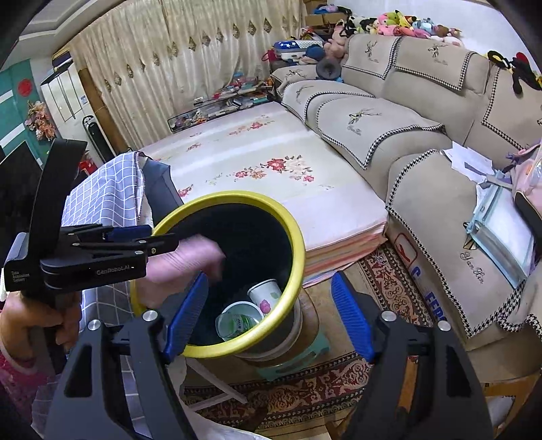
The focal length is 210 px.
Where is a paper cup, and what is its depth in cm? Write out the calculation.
Pixel: (264, 294)
Endpoints: (254, 303), (279, 286)
Span in the image = √((279 - 254)² + (303 - 286)²) = 30 px
Real span ≈ 5.5 cm
Depth = focal length · real span / span in the image = 210 · 5.5 / 30 = 38.5 cm
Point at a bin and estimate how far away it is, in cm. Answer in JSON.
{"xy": [236, 197], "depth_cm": 29.8}
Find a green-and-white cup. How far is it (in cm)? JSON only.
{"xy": [236, 321], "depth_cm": 35.0}
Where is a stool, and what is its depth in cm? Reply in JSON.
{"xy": [294, 359], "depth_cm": 42.6}
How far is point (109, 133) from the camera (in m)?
1.852
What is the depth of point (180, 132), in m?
2.084
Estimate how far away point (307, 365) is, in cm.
60.3
